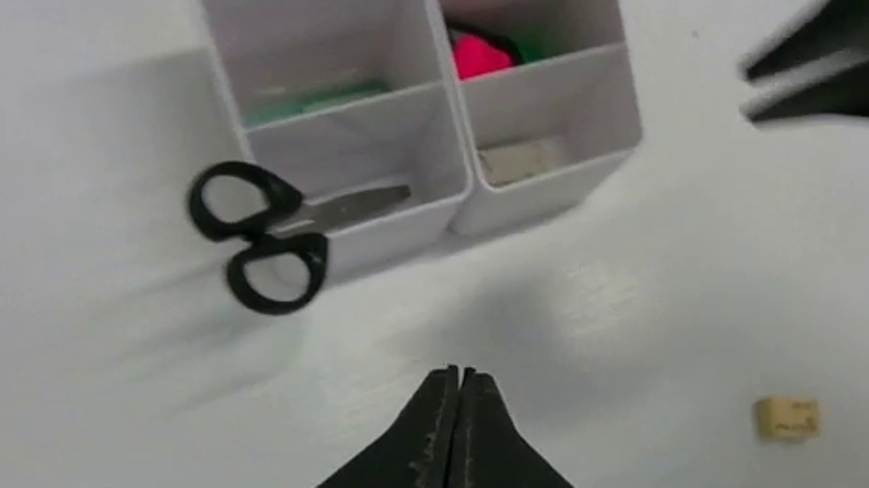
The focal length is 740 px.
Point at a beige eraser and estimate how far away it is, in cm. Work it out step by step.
Location: (783, 417)
Endpoints: (758, 419), (819, 419)
Size in pixels = 819 - 758 = 61 px
Real size: about 3.6 cm
Distance from the camera = focal length * real size / size in pixels = 740 * 3.6 / 61 = 43.7 cm
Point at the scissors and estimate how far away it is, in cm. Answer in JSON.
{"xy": [289, 228], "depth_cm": 30.8}
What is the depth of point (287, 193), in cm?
30.5
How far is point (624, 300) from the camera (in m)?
0.429
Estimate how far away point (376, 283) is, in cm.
39.5
